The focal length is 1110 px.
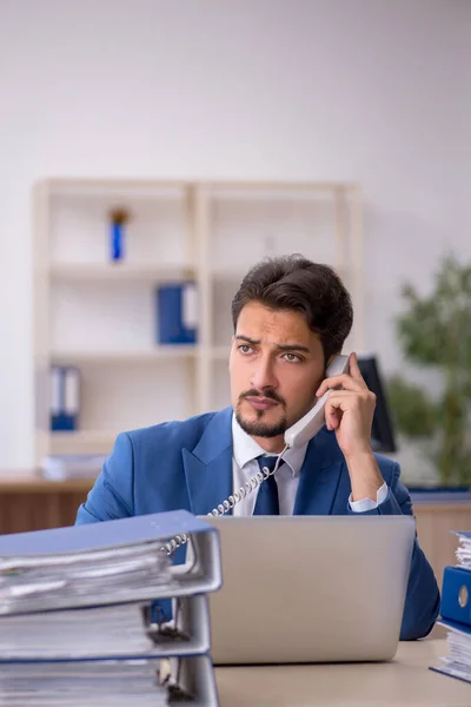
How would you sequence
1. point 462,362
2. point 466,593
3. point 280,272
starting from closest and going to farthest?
1. point 466,593
2. point 280,272
3. point 462,362

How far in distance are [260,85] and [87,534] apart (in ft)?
17.5

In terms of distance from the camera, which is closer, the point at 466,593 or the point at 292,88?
the point at 466,593

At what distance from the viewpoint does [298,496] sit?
206 centimetres

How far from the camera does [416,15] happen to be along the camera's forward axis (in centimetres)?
642

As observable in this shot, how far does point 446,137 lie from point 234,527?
17.8 feet

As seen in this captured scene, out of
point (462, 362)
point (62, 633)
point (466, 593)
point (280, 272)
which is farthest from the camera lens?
point (462, 362)

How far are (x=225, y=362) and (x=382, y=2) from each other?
7.43ft

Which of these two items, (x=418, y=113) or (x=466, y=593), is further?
(x=418, y=113)

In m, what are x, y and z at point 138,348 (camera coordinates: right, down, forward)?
(-0.53, -0.03, 6.09)

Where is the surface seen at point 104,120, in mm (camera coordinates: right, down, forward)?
(-723, -1280, 6125)

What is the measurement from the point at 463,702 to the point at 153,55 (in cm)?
536

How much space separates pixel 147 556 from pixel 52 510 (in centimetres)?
344

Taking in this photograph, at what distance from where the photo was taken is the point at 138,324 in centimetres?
614

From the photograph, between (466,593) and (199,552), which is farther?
(466,593)

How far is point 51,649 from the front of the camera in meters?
1.17

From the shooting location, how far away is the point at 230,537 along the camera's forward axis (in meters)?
1.42

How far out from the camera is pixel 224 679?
1423 millimetres

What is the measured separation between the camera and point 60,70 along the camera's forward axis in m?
6.09

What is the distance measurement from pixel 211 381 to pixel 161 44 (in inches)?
74.6

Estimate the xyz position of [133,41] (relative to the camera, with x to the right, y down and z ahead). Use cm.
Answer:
(-56, -173, 617)

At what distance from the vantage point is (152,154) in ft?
20.3

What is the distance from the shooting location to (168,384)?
20.2 ft
